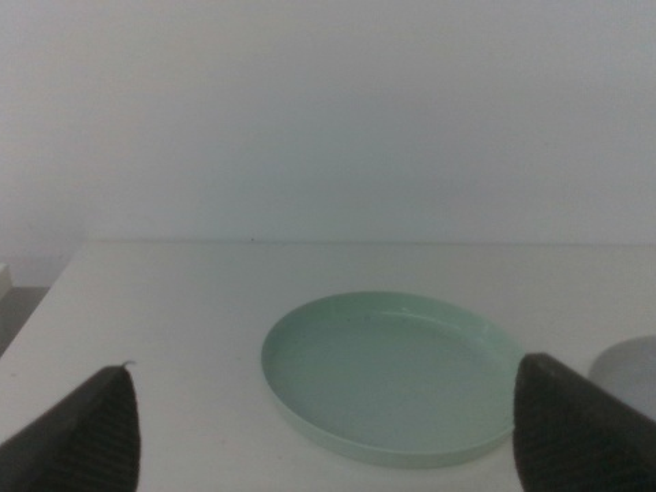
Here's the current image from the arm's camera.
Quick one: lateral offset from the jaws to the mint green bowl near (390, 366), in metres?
Maybe 0.057 metres right.
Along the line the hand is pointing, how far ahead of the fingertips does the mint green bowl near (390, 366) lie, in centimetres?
Around 28.7 centimetres forward.
